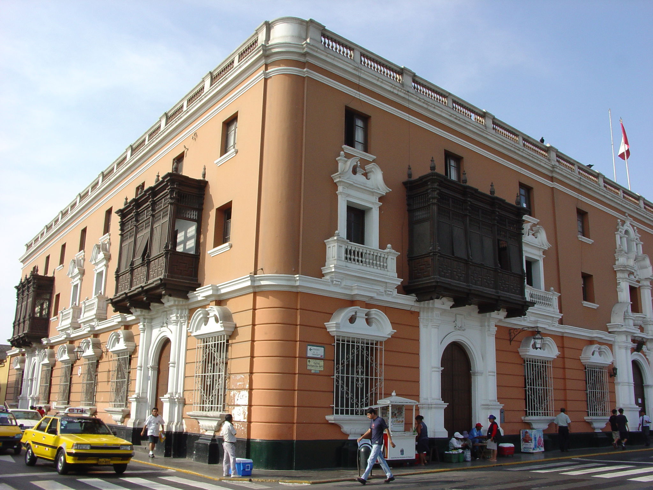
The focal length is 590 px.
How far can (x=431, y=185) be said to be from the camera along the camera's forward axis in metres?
18.3

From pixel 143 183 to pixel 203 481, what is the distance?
14935mm

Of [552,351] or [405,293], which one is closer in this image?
[405,293]

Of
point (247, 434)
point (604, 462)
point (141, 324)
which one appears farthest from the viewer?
point (141, 324)

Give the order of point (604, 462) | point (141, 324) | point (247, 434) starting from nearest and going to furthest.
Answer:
point (247, 434) → point (604, 462) → point (141, 324)

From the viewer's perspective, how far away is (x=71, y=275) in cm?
3042

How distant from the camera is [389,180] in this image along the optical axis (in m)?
18.7

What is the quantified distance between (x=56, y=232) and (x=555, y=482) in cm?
3241

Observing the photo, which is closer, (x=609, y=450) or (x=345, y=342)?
(x=345, y=342)

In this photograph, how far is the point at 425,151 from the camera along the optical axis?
20234 millimetres

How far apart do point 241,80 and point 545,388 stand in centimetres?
1568

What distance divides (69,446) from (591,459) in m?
15.4

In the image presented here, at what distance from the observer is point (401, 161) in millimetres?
19266

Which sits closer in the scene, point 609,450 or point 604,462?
point 604,462

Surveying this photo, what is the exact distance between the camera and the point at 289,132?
1664cm

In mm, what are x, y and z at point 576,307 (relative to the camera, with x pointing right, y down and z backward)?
(10428, 2585, -24484)

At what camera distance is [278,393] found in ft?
48.9

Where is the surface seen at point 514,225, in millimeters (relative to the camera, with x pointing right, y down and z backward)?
(6778, -717, -21141)

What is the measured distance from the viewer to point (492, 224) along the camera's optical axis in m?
20.2

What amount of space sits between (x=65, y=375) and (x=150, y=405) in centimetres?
1115

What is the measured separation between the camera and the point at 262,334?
1545 cm

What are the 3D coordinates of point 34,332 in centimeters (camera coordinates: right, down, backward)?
(-1652, 498, -3328)

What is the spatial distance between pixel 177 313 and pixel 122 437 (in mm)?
5860
